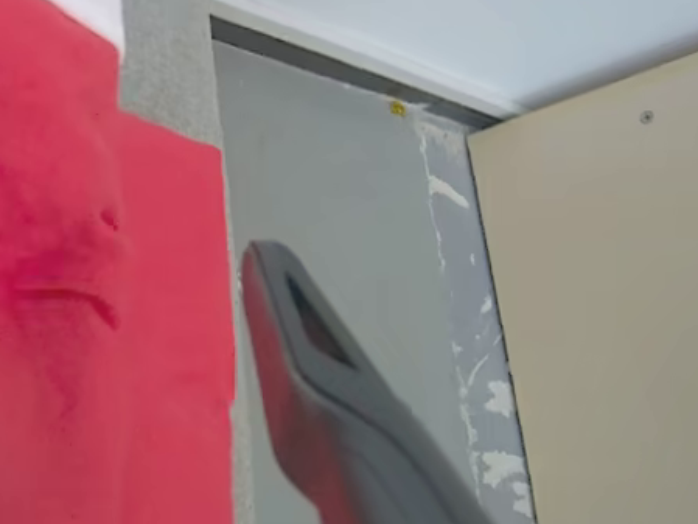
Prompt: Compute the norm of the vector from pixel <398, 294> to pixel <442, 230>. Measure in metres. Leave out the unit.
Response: 0.124

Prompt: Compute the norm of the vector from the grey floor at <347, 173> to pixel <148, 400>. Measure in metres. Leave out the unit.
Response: 0.663

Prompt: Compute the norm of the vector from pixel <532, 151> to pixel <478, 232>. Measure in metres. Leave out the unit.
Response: 0.113

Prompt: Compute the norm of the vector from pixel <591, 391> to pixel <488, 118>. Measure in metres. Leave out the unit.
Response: 0.342

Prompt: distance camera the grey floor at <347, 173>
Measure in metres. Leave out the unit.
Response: 0.842

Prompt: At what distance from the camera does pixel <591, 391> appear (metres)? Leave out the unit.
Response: 0.926

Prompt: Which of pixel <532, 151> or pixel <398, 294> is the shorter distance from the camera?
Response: pixel <398, 294>

